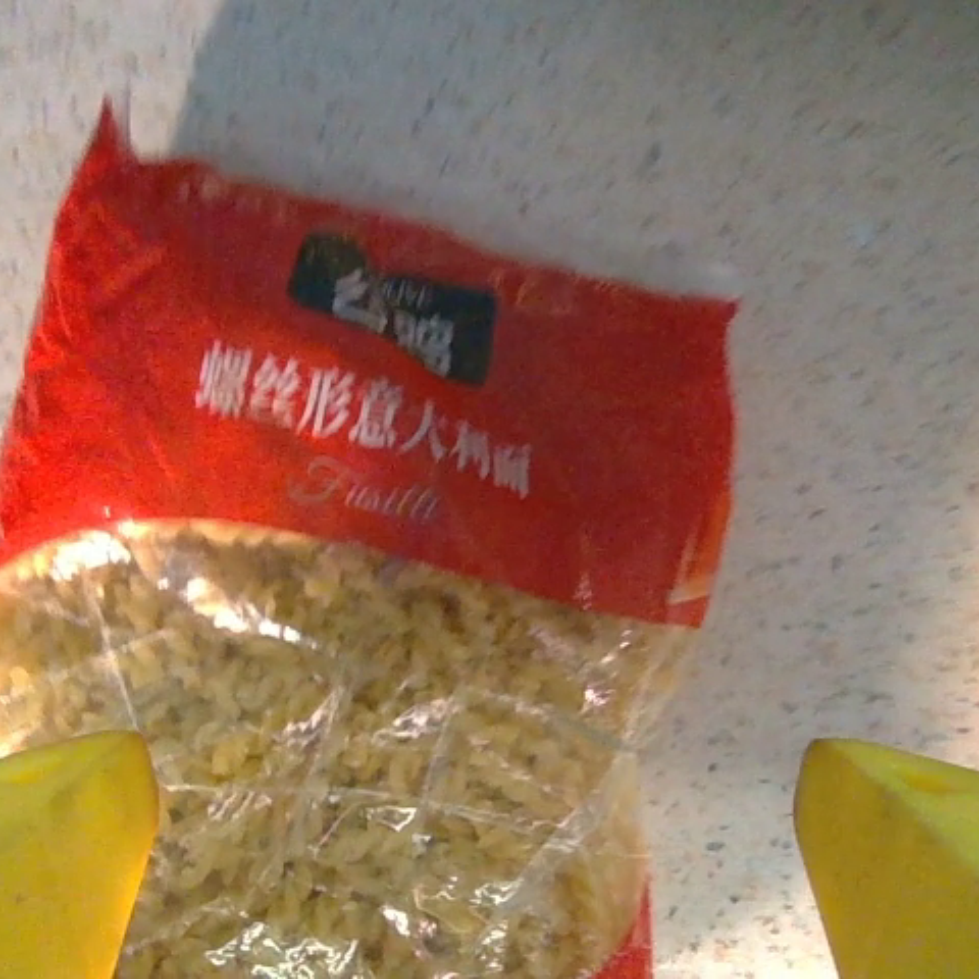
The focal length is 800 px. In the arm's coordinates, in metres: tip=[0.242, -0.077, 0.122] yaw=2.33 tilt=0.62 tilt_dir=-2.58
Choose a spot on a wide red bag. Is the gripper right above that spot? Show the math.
Wide red bag: pixel (359, 500)
Going straight down, the gripper lands at: (426, 700)
Error right in the picture ≈ -0.014 m
Error up in the picture ≈ 0.041 m
Picture right, in the arm's axes = (cos(yaw), sin(yaw)) = (cos(2.33), sin(2.33)) = (-0.688, 0.725)
Picture up, in the arm's axes = (-sin(yaw), cos(yaw)) = (-0.725, -0.688)
Move = error right × picture right + error up × picture up = -0.014 × (-0.688, 0.725) + 0.041 × (-0.725, -0.688) = (-0.020, -0.038) m
New position = tip + move = (0.242, -0.077) + (-0.020, -0.038) = (0.222, -0.115) m
Length of the move = √((-0.020)² + (-0.038)²) = 0.043 m
Lined up (within 0.02 m)? 0.043 ≥ 0.02, so no
